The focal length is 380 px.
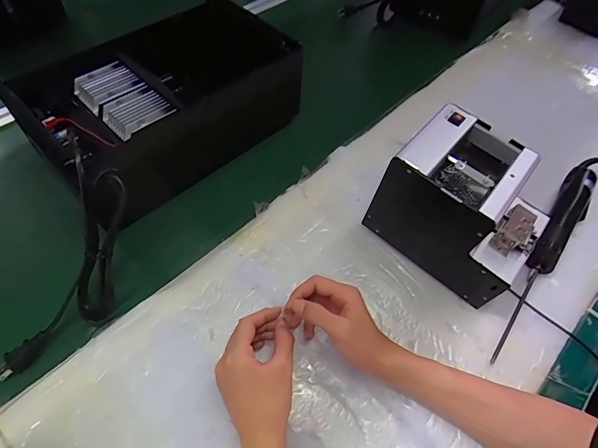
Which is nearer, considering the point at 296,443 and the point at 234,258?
the point at 296,443

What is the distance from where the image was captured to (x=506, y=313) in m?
0.475

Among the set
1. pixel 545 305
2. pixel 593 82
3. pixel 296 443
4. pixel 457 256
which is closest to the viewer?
pixel 296 443

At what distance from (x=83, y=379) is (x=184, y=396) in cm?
10.5

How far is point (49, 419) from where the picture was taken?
14.86 inches

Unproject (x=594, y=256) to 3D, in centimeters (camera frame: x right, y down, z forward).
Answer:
(41.6, 4.6, 54.2)

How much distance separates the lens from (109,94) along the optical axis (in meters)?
0.525

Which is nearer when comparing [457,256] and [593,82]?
[457,256]

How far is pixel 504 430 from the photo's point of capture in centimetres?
37.0

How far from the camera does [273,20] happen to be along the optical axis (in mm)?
1079

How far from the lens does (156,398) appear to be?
0.395m

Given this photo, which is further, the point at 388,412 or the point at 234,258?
the point at 234,258

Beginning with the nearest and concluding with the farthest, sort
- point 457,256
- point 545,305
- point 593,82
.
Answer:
point 457,256 < point 545,305 < point 593,82

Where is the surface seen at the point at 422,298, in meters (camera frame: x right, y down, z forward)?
(0.153, 0.093, 0.480)

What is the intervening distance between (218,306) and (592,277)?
0.501 metres

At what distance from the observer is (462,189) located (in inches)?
19.18

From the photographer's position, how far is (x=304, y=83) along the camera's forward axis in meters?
1.262

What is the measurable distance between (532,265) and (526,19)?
0.674m

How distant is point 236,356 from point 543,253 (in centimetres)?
40.5

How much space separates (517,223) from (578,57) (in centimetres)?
63.3

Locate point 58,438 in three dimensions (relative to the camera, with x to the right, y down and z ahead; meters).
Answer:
(-0.231, 0.206, 0.370)

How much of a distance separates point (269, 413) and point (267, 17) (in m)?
1.050

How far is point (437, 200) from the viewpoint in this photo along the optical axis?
406 mm
